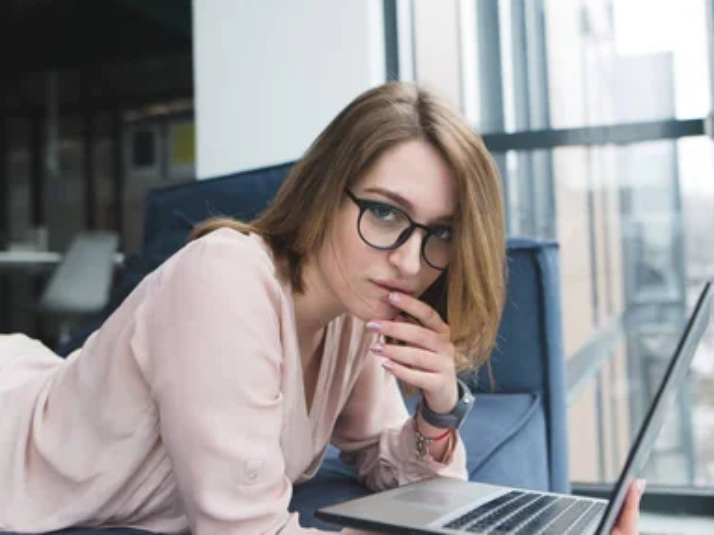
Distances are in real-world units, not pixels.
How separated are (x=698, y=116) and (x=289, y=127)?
1370 millimetres

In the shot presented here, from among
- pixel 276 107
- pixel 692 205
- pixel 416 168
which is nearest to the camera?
pixel 416 168

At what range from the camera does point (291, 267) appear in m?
1.03

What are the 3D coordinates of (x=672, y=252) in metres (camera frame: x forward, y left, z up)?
(2.33, -1.00, 0.05)

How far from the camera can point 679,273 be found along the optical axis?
7.60ft

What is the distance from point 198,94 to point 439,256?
81.6 inches

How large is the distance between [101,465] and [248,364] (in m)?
0.31

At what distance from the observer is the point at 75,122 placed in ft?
28.9

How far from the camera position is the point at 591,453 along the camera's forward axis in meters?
2.41

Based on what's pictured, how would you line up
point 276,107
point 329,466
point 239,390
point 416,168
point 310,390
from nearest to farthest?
point 239,390 → point 416,168 → point 310,390 → point 329,466 → point 276,107

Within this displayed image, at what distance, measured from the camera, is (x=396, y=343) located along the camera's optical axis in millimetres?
1072

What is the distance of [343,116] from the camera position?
3.38ft

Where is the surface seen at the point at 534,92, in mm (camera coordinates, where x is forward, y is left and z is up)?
(2534, -605, 598)

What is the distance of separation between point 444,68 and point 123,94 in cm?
679

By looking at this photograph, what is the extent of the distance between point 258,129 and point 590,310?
4.37 feet

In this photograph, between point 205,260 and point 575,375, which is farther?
point 575,375

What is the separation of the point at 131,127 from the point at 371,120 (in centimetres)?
820

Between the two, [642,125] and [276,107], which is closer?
[642,125]

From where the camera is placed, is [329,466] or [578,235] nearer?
[329,466]

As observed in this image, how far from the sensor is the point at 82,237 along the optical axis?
5.80 metres

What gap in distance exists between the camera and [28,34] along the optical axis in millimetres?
6573

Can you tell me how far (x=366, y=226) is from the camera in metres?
0.97

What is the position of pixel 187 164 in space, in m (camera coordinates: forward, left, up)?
(8.58, 1.88, 1.14)
